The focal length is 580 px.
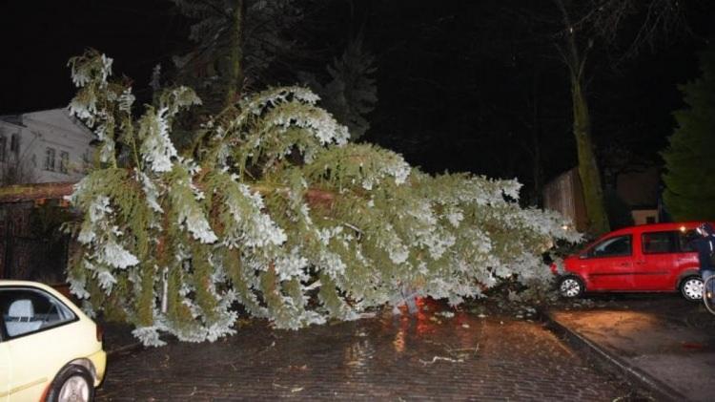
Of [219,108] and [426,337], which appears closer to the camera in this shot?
[426,337]

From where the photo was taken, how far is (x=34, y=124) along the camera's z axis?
34.3 metres

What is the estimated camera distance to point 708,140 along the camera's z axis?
19688 mm

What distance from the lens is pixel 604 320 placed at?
10625 millimetres

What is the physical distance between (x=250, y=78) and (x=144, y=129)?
8394 mm

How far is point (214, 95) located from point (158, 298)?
712 cm

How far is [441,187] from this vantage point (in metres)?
10.1

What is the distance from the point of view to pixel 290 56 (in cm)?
1761

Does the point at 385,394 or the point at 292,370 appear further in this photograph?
the point at 292,370

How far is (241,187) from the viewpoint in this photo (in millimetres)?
8484

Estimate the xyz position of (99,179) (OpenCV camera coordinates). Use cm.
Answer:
(-380, -32, 855)

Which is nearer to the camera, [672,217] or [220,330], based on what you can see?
[220,330]

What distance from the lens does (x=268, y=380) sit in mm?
7039

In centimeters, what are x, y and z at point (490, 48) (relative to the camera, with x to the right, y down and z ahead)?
(599, -687, 2616)

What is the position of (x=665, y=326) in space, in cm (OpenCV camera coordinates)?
(516, 209, 973)

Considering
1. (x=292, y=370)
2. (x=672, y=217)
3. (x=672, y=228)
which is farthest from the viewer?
(x=672, y=217)

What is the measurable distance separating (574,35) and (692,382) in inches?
679

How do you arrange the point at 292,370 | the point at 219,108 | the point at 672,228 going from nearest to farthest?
the point at 292,370 → the point at 672,228 → the point at 219,108

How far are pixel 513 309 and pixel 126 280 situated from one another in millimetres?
8346

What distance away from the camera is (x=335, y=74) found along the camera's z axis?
25.5m

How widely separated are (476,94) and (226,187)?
82.8ft

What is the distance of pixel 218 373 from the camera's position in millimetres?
7395

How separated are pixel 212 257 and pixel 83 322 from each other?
4638 mm
